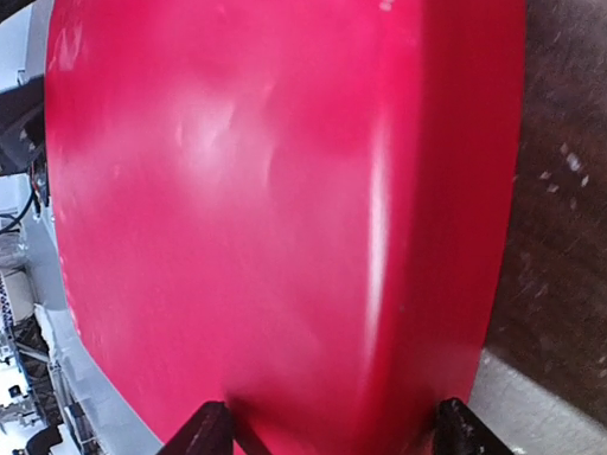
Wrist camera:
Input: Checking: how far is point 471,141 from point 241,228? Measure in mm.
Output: 44 millimetres
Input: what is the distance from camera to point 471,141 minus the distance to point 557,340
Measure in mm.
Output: -29 millimetres
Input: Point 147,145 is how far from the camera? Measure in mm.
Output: 93 millimetres
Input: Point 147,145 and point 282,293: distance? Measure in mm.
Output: 52 millimetres
